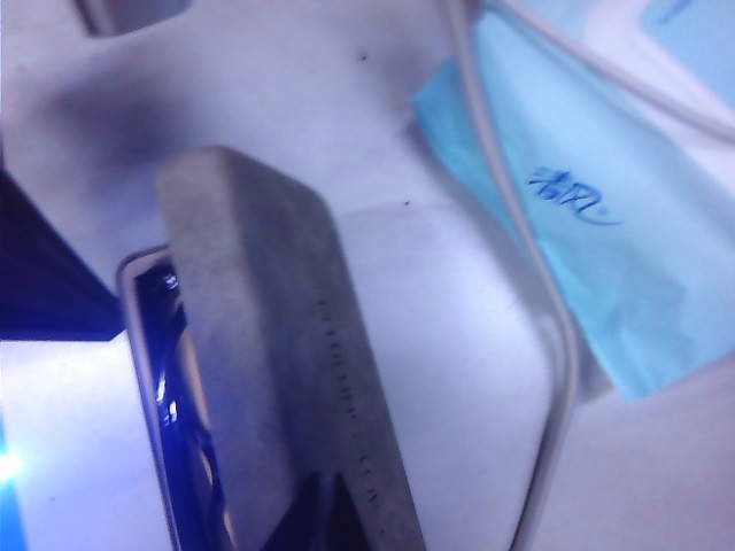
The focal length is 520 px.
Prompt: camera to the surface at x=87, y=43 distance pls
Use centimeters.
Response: It's roughly 21.5 centimeters from the lens.

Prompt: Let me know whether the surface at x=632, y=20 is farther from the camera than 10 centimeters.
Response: Yes

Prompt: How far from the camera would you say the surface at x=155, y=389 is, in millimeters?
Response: 162 millimeters.

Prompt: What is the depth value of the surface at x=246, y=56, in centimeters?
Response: Depth: 20.7 centimeters.

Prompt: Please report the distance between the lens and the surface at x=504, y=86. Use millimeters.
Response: It's 151 millimeters away.

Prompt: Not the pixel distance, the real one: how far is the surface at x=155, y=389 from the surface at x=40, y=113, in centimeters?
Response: Around 13.1 centimeters.

